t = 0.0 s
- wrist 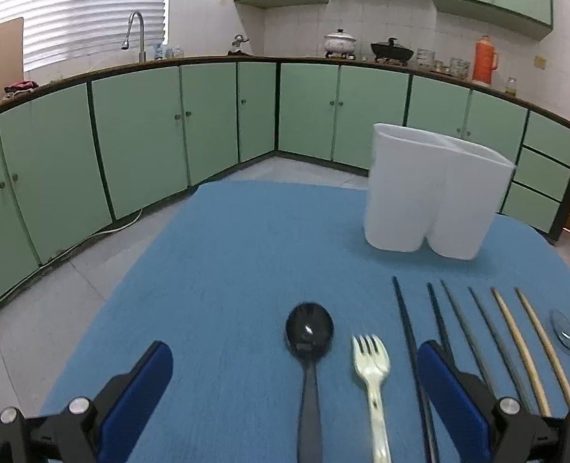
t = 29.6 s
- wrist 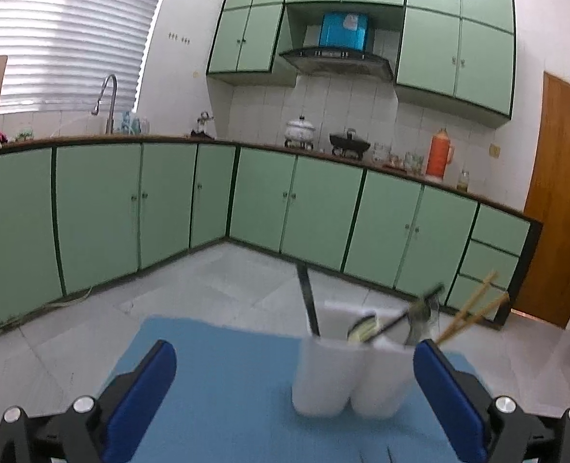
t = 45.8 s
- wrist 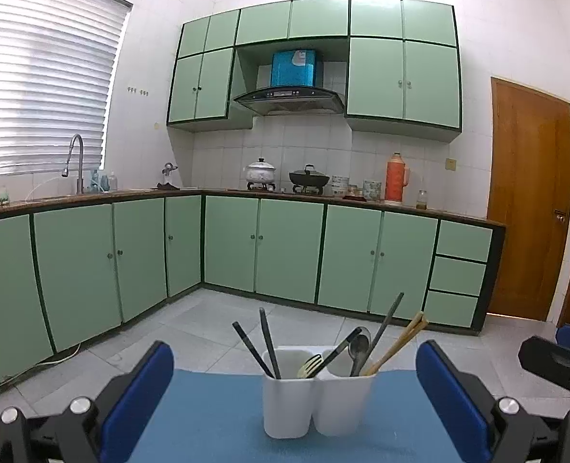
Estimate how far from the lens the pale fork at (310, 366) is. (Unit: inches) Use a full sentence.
From the viewpoint of this photo, the pale fork at (310, 366) is 13.9 inches away.

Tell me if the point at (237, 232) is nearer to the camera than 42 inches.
no

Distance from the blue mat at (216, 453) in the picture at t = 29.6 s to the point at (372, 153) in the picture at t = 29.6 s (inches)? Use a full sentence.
The 3D distance between the point at (372, 153) in the picture at t = 29.6 s and the blue mat at (216, 453) in the picture at t = 29.6 s comes to 80.6 inches.

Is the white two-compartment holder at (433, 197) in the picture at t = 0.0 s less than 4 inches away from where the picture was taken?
no

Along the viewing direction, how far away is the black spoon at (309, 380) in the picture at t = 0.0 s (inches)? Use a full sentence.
The range from the camera to the black spoon at (309, 380) in the picture at t = 0.0 s is 6.5 inches.

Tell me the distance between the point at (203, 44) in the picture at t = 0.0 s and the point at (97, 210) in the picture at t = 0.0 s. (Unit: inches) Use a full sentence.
Taking depth into account, the point at (203, 44) in the picture at t = 0.0 s and the point at (97, 210) in the picture at t = 0.0 s are 60.8 inches apart.

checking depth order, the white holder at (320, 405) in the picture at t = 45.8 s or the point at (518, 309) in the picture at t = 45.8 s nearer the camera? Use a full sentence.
Between the white holder at (320, 405) in the picture at t = 45.8 s and the point at (518, 309) in the picture at t = 45.8 s, the lens is nearest to the white holder at (320, 405) in the picture at t = 45.8 s.

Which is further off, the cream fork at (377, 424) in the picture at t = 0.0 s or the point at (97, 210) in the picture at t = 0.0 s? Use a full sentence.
When the cream fork at (377, 424) in the picture at t = 0.0 s and the point at (97, 210) in the picture at t = 0.0 s are compared by camera distance, the farther is the point at (97, 210) in the picture at t = 0.0 s.

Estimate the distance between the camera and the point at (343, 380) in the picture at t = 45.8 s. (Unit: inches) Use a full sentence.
The depth of the point at (343, 380) in the picture at t = 45.8 s is 13.0 inches.

